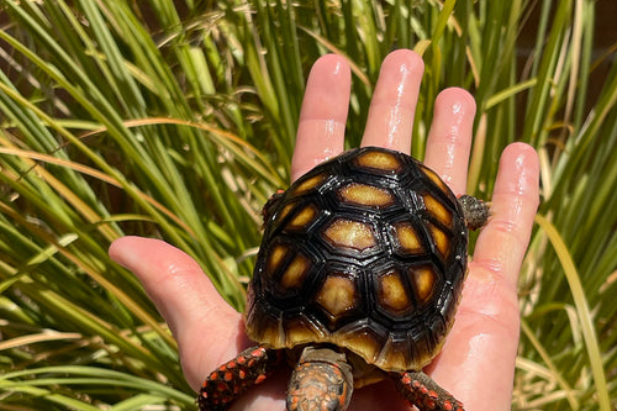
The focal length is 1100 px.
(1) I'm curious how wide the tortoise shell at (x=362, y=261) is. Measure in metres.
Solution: 0.077 metres
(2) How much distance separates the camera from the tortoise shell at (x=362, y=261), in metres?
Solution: 0.373 metres
